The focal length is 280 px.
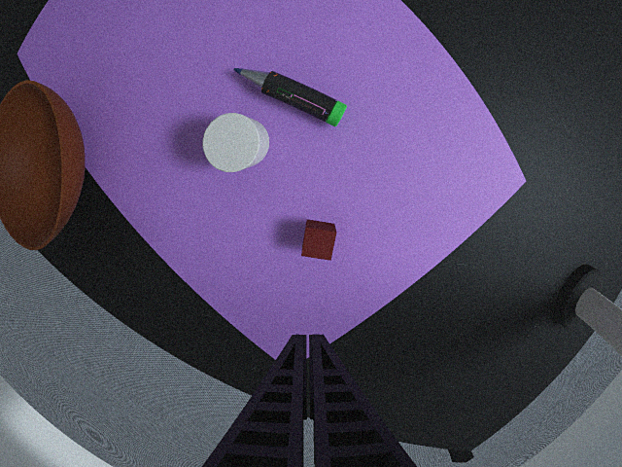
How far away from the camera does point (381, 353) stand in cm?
26.7

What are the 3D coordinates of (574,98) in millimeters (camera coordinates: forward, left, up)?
(176, -284, 145)

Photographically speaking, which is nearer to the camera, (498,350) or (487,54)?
(487,54)

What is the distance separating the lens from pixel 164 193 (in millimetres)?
215

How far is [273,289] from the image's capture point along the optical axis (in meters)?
0.24

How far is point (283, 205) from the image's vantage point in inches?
8.57

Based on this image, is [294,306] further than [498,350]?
No

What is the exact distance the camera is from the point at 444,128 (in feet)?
0.64

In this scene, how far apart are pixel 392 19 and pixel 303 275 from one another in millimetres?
228

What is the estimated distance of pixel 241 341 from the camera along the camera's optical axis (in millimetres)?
263

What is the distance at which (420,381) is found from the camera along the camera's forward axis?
28.3 cm

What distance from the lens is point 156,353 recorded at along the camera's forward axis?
49.75 inches

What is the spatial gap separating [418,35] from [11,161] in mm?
422

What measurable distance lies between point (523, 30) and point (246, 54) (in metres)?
0.26

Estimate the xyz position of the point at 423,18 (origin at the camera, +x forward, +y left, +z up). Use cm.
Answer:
(16.8, -9.2, 17.7)

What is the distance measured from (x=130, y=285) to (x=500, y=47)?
431 mm

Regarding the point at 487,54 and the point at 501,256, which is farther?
the point at 501,256

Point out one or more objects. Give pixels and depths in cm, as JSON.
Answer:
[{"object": "cylinder", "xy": [234, 142], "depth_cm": 16.4}, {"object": "marker", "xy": [295, 94], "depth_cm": 17.4}, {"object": "block", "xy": [319, 239], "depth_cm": 20.2}, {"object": "bowl", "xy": [38, 163], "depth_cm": 19.5}]
